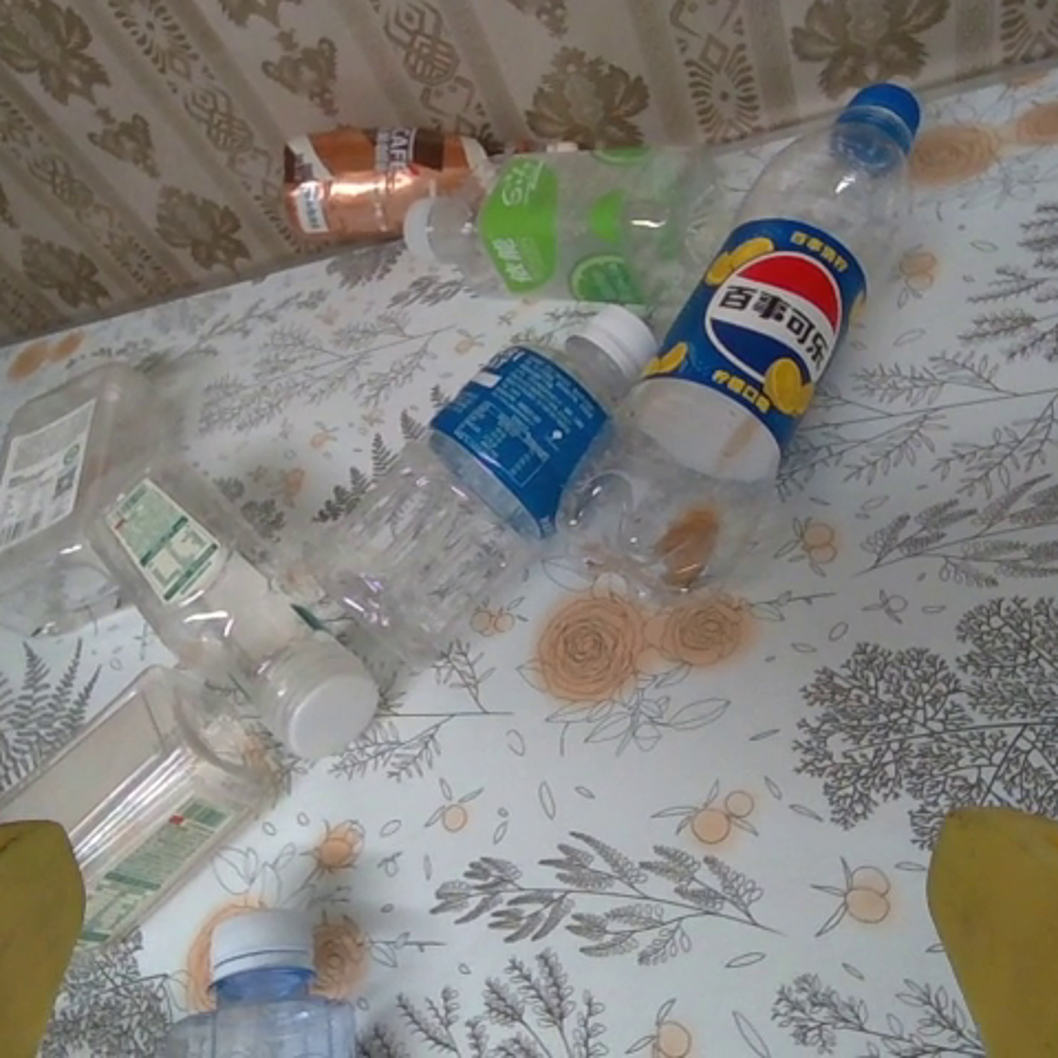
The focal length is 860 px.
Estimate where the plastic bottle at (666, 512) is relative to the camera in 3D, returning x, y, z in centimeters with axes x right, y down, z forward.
5.4, -0.5, 26.7
